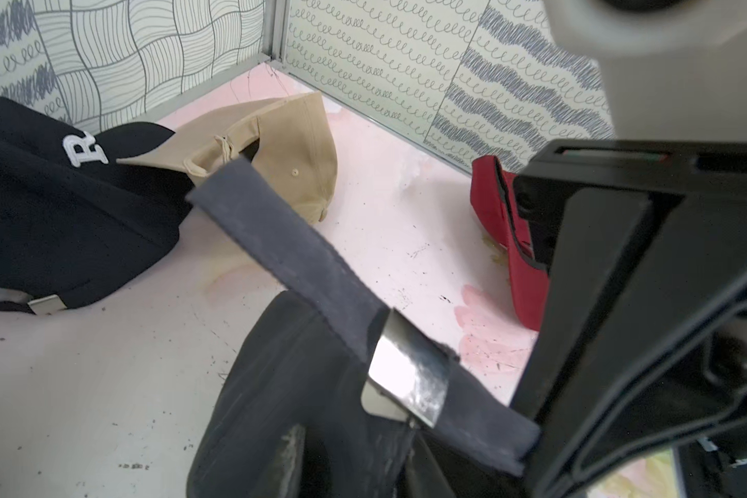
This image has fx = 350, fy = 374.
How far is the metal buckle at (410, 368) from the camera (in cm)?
7.6
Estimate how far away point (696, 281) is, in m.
0.080
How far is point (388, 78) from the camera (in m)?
0.640
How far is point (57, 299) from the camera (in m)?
0.278
